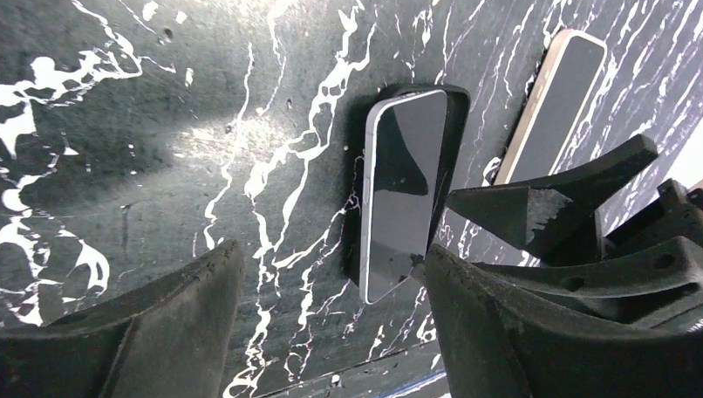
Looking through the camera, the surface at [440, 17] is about 226 mm away.
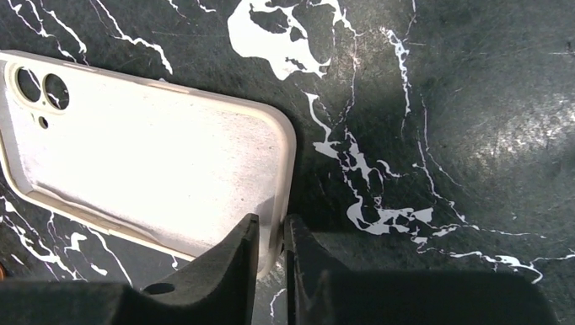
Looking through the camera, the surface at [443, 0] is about 110 mm away.
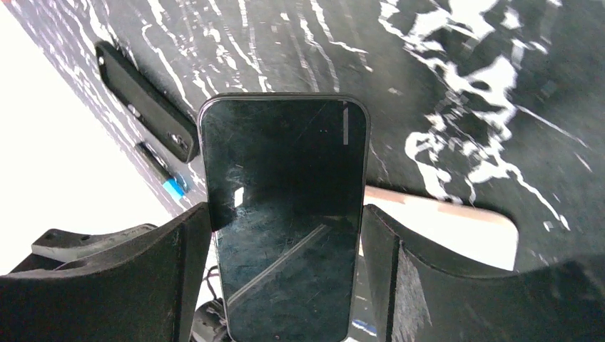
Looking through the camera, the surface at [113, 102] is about 439 mm away.
